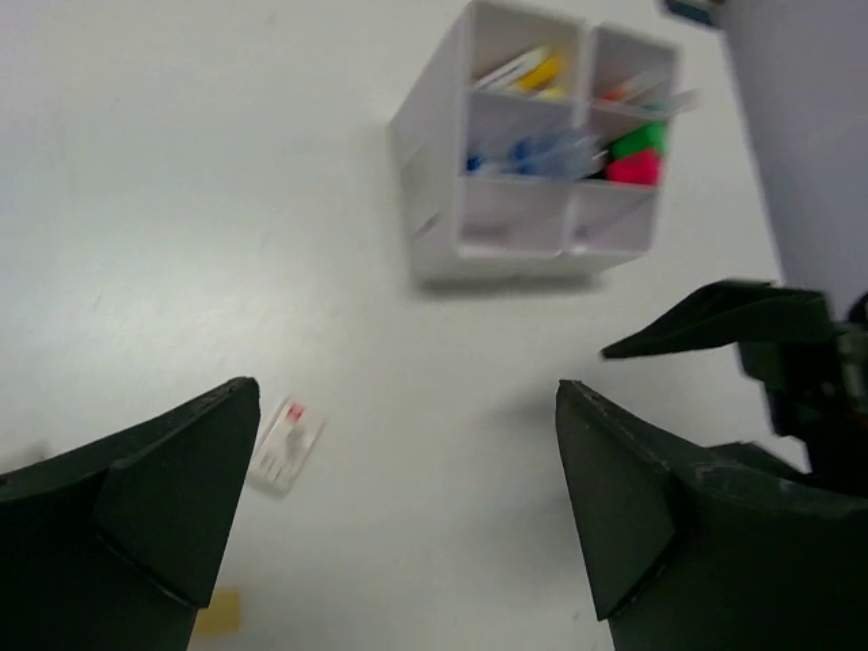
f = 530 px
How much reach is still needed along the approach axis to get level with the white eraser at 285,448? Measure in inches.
about 2.9 in

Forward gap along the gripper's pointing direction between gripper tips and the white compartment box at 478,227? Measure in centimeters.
about 26.7 cm

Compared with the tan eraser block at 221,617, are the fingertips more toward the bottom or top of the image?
top

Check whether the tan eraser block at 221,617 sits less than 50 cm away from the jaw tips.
yes

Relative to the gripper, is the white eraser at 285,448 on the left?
yes

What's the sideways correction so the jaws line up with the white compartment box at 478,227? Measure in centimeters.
right by 4.9 cm

